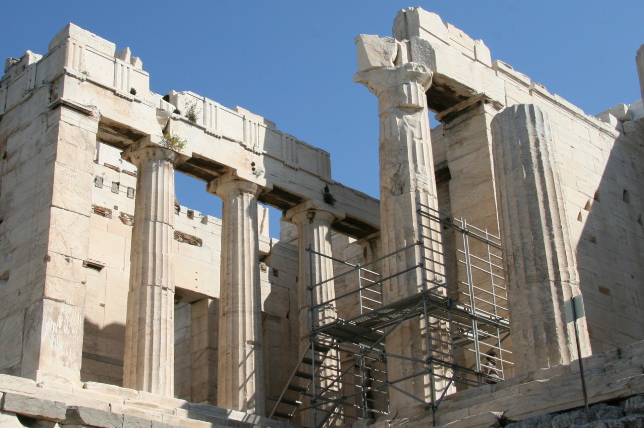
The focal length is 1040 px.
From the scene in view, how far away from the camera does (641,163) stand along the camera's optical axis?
83.8ft

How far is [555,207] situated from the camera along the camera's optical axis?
16.6m

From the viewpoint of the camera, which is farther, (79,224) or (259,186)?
(259,186)

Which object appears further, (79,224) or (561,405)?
(79,224)

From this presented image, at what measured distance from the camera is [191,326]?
23692mm

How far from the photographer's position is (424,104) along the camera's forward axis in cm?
1968

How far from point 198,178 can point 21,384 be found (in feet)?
23.7

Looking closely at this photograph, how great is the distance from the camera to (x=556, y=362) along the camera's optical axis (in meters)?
15.1

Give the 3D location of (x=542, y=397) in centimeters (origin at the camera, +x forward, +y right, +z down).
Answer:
(1403, 292, 243)

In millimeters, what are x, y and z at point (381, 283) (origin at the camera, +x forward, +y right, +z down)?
(17818, 1003, 1171)

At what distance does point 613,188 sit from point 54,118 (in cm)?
1268

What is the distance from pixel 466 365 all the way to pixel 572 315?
616 centimetres

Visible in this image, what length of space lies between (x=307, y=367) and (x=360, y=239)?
3.93 m

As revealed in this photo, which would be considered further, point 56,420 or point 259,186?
point 259,186

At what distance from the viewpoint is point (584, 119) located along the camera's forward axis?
2407 centimetres

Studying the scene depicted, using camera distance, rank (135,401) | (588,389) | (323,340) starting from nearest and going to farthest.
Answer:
(588,389) → (135,401) → (323,340)

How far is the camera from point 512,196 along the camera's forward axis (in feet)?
54.9

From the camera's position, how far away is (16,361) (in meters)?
16.1

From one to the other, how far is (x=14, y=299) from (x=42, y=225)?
1.28m

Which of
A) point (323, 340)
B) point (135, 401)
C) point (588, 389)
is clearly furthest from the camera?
point (323, 340)

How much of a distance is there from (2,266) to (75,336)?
2303 mm

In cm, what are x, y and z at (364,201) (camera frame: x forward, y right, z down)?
(2354, 96, -28)

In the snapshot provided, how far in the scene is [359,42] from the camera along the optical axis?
20.0 m
